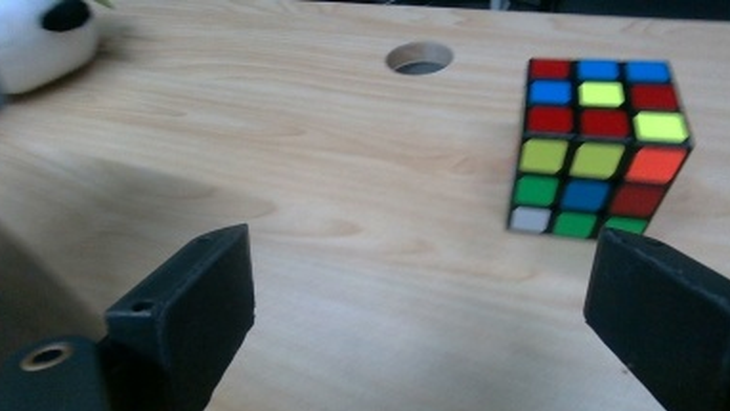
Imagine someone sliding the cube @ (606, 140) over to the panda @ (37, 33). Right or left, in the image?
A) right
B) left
B) left
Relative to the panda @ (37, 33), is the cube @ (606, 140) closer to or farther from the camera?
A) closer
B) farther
A) closer
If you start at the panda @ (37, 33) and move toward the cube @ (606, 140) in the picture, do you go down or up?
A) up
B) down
B) down
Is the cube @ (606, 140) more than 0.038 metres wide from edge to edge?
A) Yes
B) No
A) Yes
